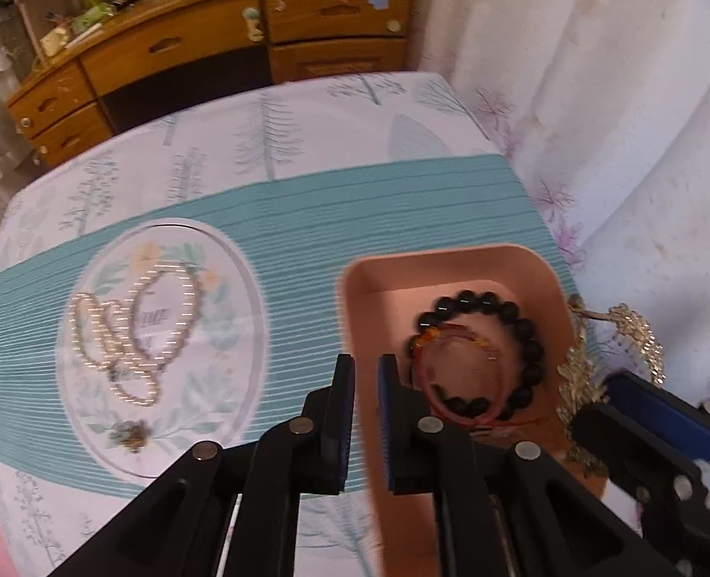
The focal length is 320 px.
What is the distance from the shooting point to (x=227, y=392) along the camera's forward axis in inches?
7.17

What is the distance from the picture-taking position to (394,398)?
0.294 ft

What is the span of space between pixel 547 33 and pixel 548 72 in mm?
64

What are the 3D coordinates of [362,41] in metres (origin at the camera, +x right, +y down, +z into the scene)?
(0.011, -0.610, 0.613)

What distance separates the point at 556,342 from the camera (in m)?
0.169

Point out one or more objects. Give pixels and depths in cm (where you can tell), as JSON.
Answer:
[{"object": "black bead bracelet", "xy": [500, 349]}, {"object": "red cord bracelet", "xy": [472, 365]}, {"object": "pink tray", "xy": [360, 282], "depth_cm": 18.2}, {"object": "teal striped tablecloth", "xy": [376, 209], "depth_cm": 23.7}, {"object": "pearl necklace", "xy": [133, 337]}]

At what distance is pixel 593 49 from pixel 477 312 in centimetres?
33.0

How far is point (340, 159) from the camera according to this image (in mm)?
259

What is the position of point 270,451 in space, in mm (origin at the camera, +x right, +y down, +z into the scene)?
(-21, 40, 69)

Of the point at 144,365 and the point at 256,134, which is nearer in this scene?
the point at 144,365

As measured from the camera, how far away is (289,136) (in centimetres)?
27.1

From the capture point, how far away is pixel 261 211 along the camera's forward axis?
235 mm

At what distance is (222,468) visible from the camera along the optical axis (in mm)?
65

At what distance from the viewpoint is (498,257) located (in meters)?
0.183

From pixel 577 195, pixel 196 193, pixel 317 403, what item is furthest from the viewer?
pixel 577 195

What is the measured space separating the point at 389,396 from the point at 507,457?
0.130ft

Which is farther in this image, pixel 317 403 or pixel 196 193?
pixel 196 193

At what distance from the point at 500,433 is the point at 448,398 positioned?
40 millimetres
